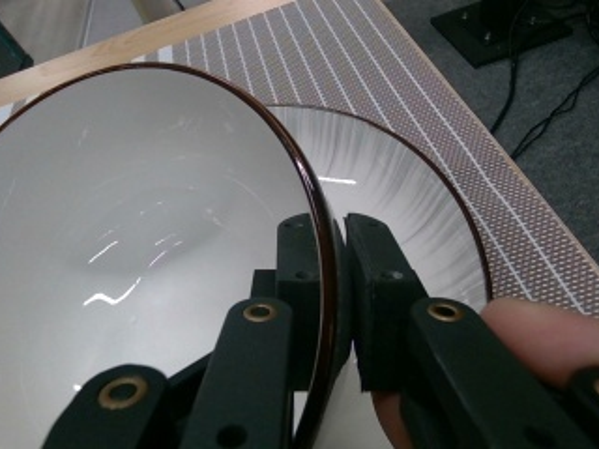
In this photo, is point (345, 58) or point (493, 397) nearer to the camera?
point (493, 397)

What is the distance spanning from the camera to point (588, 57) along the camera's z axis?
3.688 feet

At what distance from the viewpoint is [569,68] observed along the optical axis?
111.7 cm

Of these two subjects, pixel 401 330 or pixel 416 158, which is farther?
pixel 416 158

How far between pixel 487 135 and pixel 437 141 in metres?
0.023

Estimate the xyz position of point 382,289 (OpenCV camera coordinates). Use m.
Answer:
(0.015, 0.012, 0.074)

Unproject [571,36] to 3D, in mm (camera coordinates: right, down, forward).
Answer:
(795, -550, 1184)

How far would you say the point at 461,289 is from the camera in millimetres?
129

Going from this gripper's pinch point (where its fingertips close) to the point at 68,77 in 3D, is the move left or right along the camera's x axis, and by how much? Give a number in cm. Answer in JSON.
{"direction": "left", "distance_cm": 19.5}

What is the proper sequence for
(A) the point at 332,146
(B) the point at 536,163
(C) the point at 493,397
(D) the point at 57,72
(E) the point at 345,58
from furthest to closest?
1. (B) the point at 536,163
2. (D) the point at 57,72
3. (E) the point at 345,58
4. (A) the point at 332,146
5. (C) the point at 493,397

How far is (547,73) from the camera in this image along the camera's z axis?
1.125 m

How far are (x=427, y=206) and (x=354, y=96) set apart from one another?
0.107 m

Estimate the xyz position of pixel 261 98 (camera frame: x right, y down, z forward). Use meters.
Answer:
(-0.024, -0.078, 0.252)

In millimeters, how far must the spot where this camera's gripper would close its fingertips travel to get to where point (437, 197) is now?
57

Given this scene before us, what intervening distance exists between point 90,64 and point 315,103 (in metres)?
0.211

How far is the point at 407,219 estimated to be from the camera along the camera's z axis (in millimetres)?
159

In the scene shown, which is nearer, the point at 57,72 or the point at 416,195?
the point at 416,195

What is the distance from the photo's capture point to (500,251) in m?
0.160

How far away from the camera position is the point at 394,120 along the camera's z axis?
0.214m

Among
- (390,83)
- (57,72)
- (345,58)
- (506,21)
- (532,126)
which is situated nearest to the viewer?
(390,83)

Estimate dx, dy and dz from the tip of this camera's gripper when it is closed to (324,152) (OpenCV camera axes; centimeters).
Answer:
(0.3, -3.9, 7.4)

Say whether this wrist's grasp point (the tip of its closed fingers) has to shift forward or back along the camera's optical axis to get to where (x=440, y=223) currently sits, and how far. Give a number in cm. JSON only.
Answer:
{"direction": "forward", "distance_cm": 3.2}

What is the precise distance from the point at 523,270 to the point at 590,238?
0.854 m

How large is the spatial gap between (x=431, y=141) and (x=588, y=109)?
108.7cm

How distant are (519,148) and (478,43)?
1.416 feet

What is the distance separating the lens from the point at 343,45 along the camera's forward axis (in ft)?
0.866

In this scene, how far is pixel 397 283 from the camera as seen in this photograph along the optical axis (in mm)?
74
